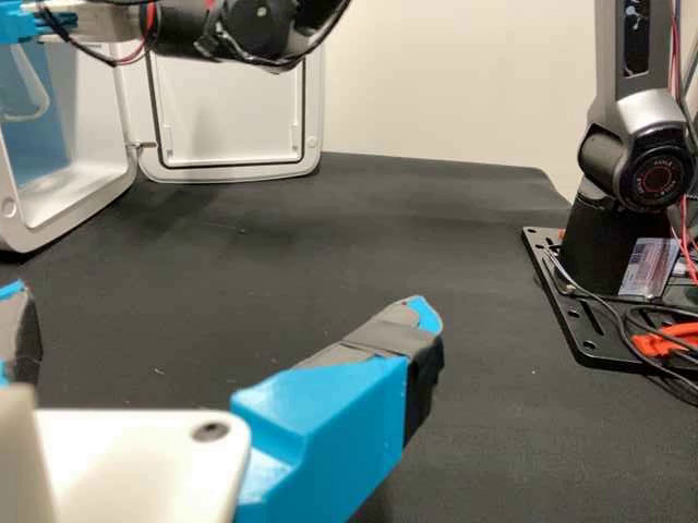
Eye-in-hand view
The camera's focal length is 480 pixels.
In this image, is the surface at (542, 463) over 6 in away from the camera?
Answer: Yep.
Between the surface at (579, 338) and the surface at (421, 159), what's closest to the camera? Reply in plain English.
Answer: The nearer one is the surface at (579, 338).
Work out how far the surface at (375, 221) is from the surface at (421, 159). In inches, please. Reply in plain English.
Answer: Around 13 in.
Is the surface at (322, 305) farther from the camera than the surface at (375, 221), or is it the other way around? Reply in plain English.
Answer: The surface at (375, 221) is more distant.
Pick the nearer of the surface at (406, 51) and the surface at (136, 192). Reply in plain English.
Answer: Should be the surface at (136, 192).
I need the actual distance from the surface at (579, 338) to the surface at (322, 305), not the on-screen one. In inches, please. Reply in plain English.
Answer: Just about 9 in.
